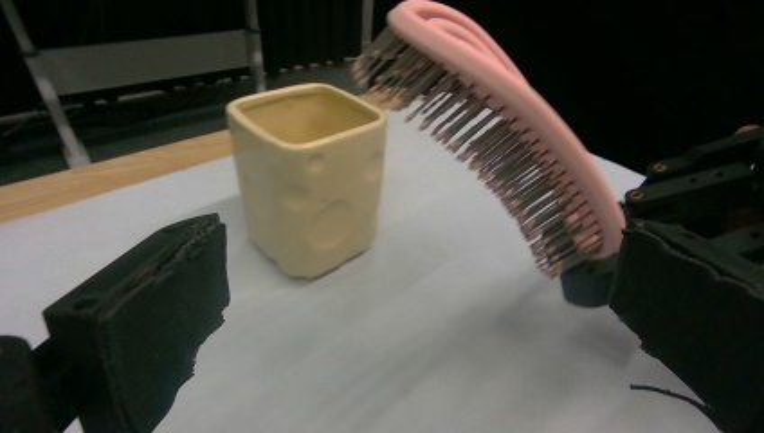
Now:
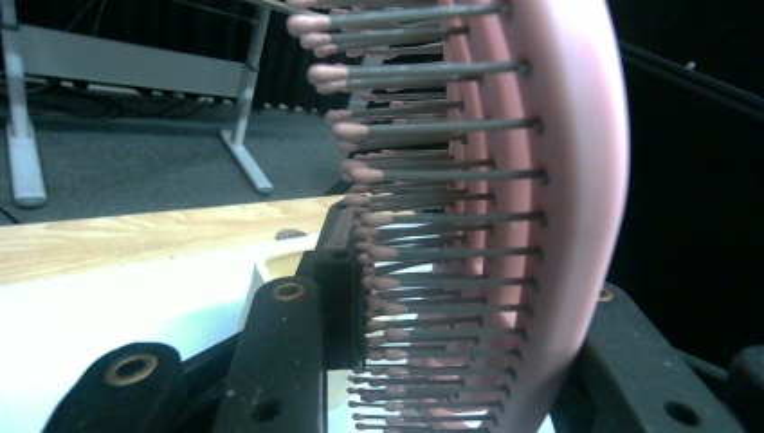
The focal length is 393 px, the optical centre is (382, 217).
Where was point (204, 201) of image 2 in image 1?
hidden
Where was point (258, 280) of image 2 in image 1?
[233, 125]
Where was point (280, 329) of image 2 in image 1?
on the gripper
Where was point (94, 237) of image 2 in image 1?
[116, 172]
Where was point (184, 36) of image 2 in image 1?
[183, 20]
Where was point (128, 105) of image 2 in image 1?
[157, 106]
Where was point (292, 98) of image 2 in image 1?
[305, 56]
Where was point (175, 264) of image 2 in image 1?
[189, 174]
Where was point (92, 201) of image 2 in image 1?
hidden
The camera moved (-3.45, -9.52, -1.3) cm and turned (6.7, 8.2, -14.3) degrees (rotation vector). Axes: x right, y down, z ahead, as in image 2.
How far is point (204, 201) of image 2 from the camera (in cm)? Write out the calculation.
Match in image 1: hidden, so can't triangulate
Depth: about 144.6 cm
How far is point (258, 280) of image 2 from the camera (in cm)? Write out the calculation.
Match in image 1: (233, 125)
Lens distortion: small
With the camera's turn undone = (233, 125) rotated by (-6.7, -8.2, 14.3) degrees = (194, 126)
Parallax in y = 126 - 280 = -154 px
Pixels from centre = 126 - 217 = -91 px
Depth = (focal length * move down - pixels from centre * move ahead) / parallax = (393 * (-9.52) - (-91) * (-1.3)) / (-154) = (-3741.36 - 118.3) / (-154) = -3859.66 / (-154) = 25.1 cm
